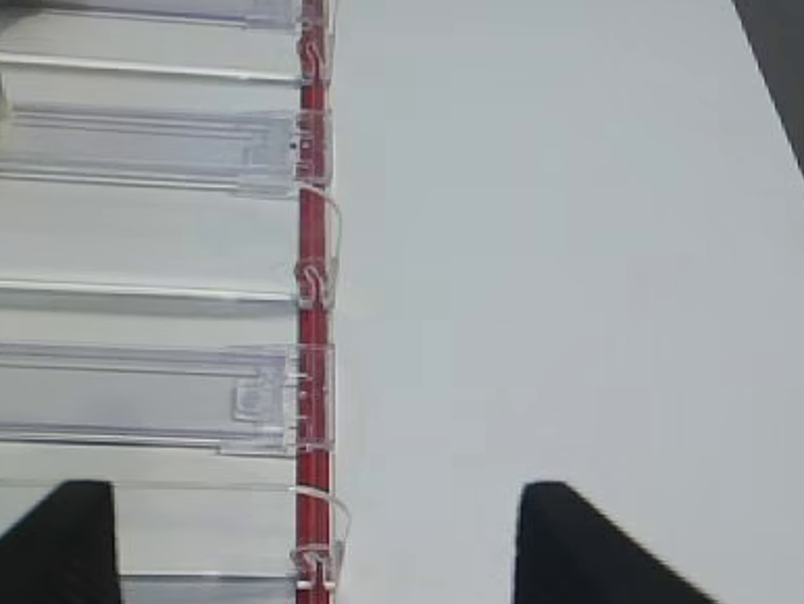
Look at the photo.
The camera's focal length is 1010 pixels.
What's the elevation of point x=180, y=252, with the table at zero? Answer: about 0mm
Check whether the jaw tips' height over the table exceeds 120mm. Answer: yes
